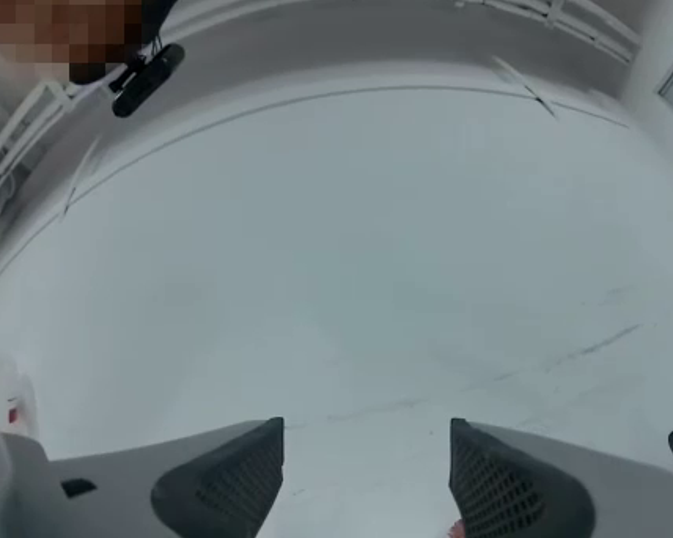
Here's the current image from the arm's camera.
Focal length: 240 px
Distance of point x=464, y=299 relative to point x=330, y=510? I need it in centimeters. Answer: 49.3cm
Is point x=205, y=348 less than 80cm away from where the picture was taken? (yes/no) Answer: yes
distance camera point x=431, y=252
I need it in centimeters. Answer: 50.6cm
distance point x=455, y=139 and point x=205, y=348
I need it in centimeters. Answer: 92.1cm
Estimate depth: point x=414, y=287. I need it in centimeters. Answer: 47.5cm
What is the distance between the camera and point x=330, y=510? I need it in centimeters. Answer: 30.1cm
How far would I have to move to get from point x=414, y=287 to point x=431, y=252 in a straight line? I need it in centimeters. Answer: 9.7cm
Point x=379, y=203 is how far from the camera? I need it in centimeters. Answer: 58.6cm
